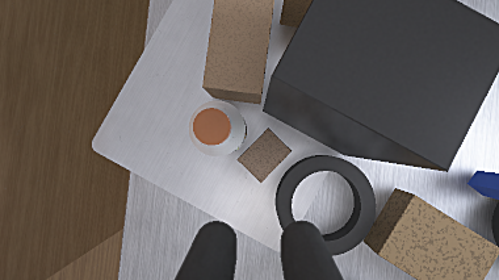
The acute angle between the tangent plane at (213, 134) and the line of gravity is 90 degrees.
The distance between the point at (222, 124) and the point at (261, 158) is 113 mm.
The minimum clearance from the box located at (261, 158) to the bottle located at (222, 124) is 7 mm.
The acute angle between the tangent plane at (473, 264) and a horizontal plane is 0 degrees.
